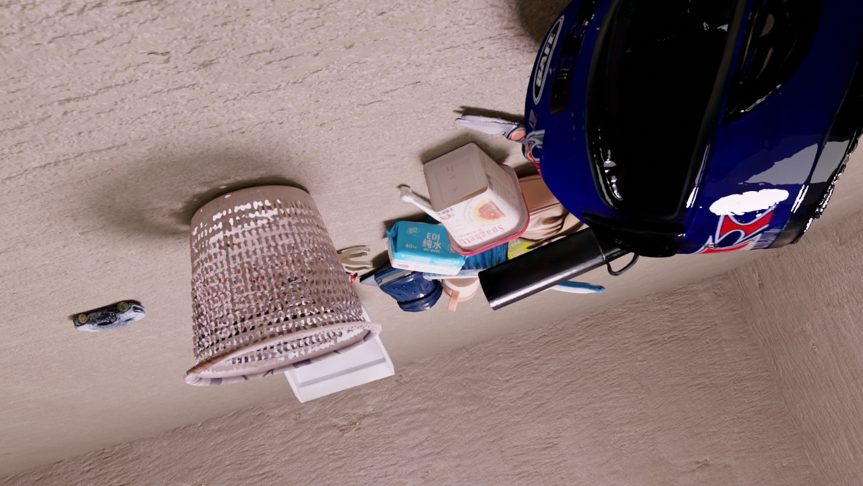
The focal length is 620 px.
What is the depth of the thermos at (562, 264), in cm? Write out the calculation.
Edges: (490, 307), (628, 251)
Actual size across the line of sight: about 23.3 cm
Size in the image = sqrt((628 - 490)^2 + (307 - 251)^2) = 149 px
Distance from the camera = focal length * actual size / size in the image = 620 * 23.3 / 149 = 97.0 cm
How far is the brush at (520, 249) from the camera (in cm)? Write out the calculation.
Edges: (424, 274), (605, 290)
Actual size across the line of sight: about 30.9 cm
Size in the image = sqrt((605 - 424)^2 + (290 - 274)^2) = 182 px
Distance from the camera = focal length * actual size / size in the image = 620 * 30.9 / 182 = 105.3 cm
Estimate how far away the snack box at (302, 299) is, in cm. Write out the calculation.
Edges: (256, 303), (357, 295)
Actual size across the line of sight: about 18.2 cm
Size in the image = sqrt((357 - 256)^2 + (303 - 295)^2) = 101 px
Distance from the camera = focal length * actual size / size in the image = 620 * 18.2 / 101 = 111.7 cm
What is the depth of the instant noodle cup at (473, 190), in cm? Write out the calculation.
Edges: (456, 148), (500, 244)
Actual size across the line of sight: about 13.8 cm
Size in the image = sqrt((500 - 456)^2 + (244 - 148)^2) = 106 px
Distance from the camera = focal length * actual size / size in the image = 620 * 13.8 / 106 = 80.7 cm
